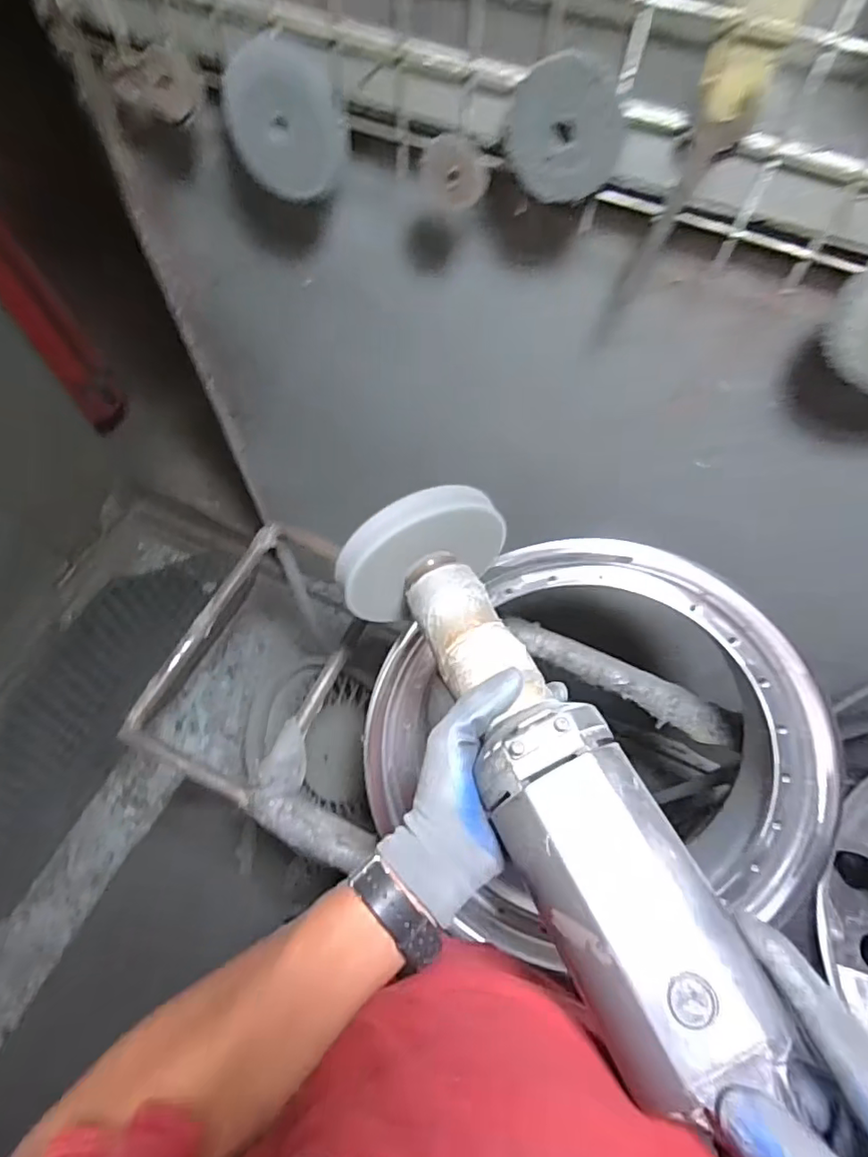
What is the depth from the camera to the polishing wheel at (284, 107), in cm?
48.4
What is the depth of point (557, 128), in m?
0.401
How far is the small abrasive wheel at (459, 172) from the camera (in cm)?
46.2
